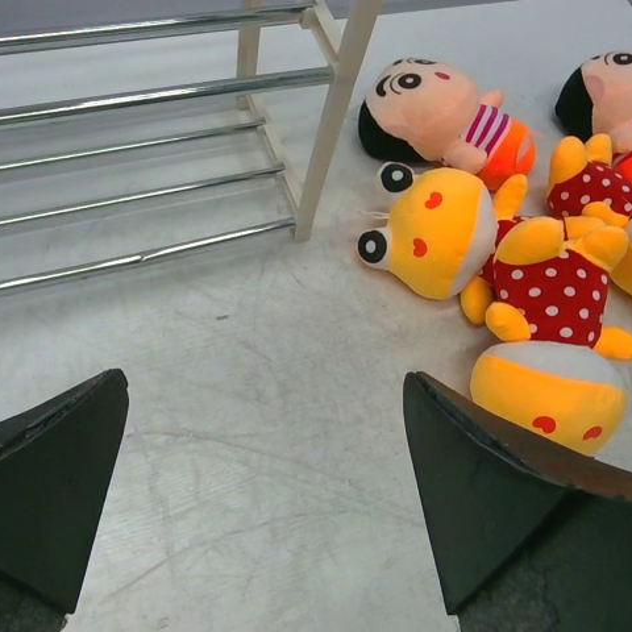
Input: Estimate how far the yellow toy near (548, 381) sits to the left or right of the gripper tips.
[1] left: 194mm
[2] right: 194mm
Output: [2]
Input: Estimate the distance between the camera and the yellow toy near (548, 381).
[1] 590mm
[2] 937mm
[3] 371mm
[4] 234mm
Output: [3]
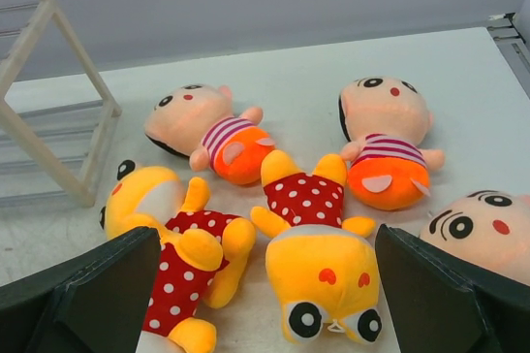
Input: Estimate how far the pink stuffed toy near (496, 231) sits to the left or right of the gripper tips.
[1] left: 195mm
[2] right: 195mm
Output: [2]
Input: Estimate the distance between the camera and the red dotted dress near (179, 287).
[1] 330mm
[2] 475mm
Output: [1]
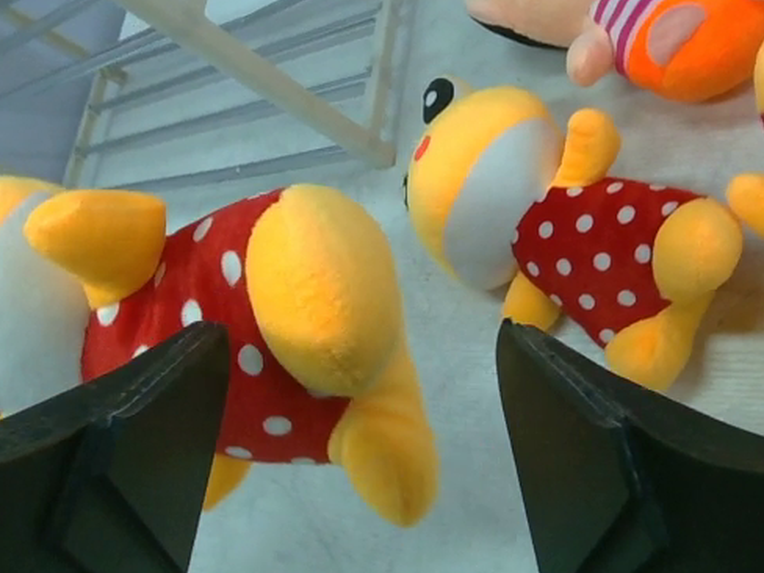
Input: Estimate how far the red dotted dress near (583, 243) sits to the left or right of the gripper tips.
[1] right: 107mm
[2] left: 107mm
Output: [1]
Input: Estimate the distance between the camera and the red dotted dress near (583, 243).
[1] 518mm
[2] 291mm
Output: [2]
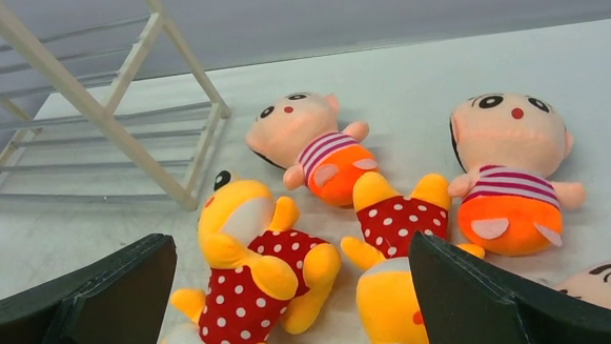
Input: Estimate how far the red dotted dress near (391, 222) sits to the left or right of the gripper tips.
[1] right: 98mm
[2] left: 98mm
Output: [1]
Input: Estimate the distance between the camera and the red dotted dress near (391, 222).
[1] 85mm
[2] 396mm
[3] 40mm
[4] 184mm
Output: [2]
